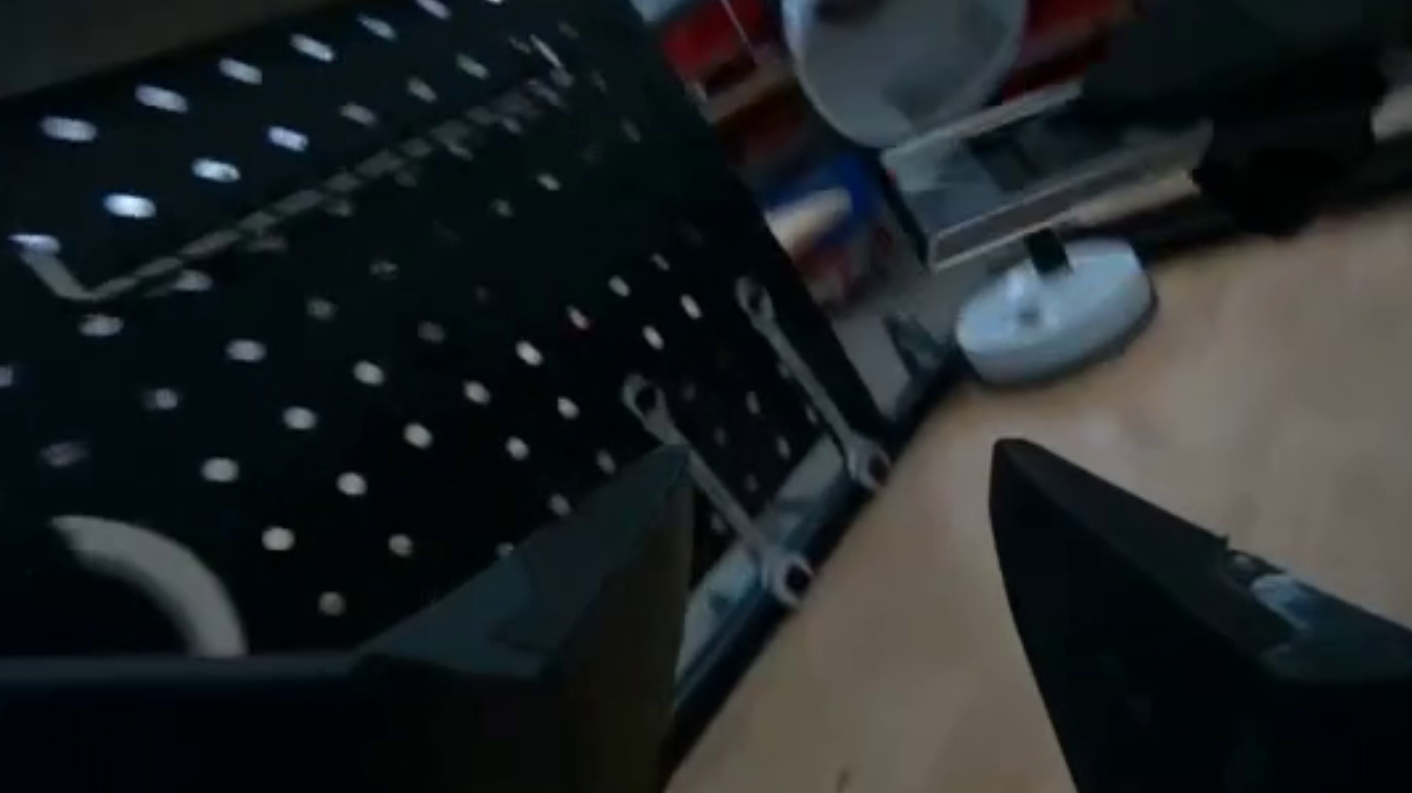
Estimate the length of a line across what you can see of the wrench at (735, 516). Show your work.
Actual size ≈ 14.3 cm
Edges: (625, 388), (803, 594)
Apparent size = sqrt((803 - 625)^2 + (594 - 388)^2) = 272 px
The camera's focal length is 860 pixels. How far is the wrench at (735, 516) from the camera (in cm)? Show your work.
Distance = focal length * actual size / apparent size = 860 * 14.3 / 272 = 45.2 cm
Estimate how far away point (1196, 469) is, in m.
0.377
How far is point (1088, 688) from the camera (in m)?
0.084
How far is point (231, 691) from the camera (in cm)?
3.5
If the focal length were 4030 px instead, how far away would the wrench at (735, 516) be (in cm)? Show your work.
Distance = focal length * actual size / apparent size = 4030 * 14.3 / 272 = 211.9 cm
